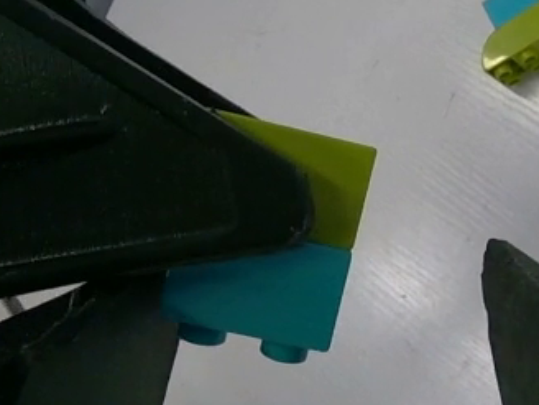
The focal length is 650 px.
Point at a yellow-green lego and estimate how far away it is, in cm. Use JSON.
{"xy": [520, 46], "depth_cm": 34.9}
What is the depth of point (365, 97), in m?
0.44
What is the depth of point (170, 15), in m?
0.56
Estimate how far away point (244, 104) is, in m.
0.50
